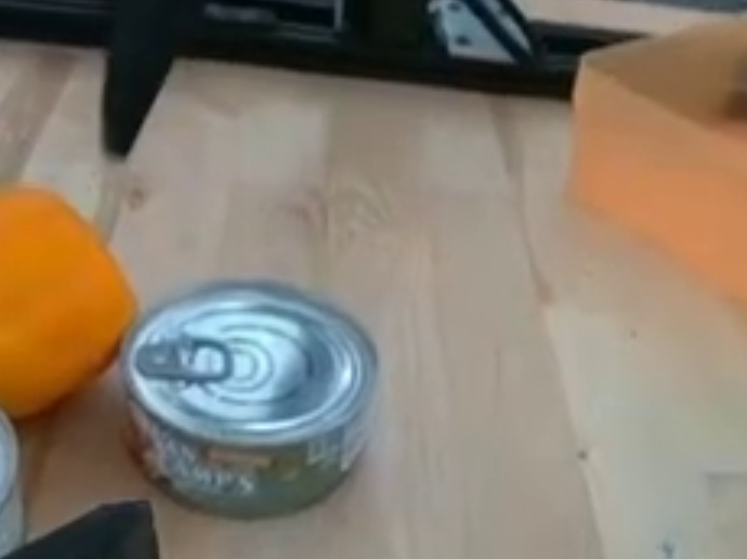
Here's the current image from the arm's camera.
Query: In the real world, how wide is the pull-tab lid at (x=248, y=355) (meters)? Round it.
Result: 0.08 m
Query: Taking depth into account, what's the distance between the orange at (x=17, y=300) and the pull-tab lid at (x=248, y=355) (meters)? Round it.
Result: 0.07 m
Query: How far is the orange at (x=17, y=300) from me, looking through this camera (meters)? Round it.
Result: 0.32 m
